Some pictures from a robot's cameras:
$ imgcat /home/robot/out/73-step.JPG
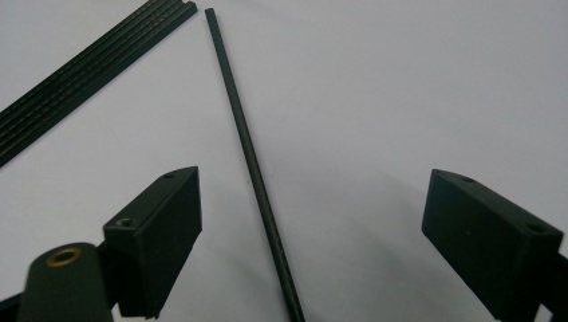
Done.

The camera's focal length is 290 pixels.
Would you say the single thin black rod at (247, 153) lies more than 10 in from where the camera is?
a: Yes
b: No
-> b
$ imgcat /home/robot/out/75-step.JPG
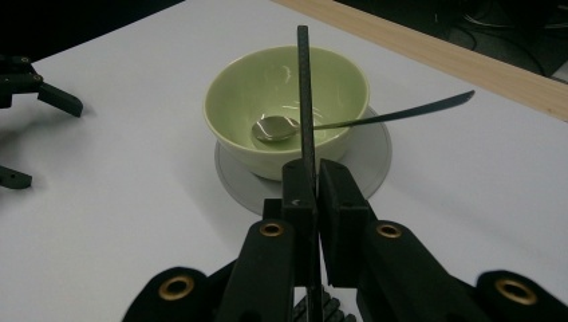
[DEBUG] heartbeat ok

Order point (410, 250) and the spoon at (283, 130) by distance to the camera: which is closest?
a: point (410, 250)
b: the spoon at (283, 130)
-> a
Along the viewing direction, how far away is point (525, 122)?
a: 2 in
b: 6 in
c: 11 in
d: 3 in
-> c
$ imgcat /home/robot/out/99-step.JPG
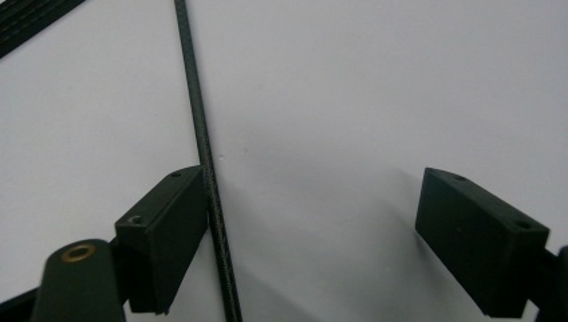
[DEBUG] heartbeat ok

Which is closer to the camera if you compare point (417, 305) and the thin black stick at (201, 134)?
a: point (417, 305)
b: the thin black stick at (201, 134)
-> a
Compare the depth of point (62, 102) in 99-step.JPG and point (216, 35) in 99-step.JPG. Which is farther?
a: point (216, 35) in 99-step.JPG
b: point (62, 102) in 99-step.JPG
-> a
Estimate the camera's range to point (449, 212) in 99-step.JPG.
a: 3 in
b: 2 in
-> a
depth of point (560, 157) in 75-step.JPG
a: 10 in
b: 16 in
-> a
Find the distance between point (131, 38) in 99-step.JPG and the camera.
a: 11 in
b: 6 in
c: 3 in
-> b
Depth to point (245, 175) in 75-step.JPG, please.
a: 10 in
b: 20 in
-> a
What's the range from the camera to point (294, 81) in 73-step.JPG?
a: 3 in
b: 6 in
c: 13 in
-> b
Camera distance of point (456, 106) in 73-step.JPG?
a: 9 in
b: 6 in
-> b
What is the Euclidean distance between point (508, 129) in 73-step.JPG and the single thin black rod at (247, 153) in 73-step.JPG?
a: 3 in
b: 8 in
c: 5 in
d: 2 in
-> c
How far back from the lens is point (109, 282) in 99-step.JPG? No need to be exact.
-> 2 in
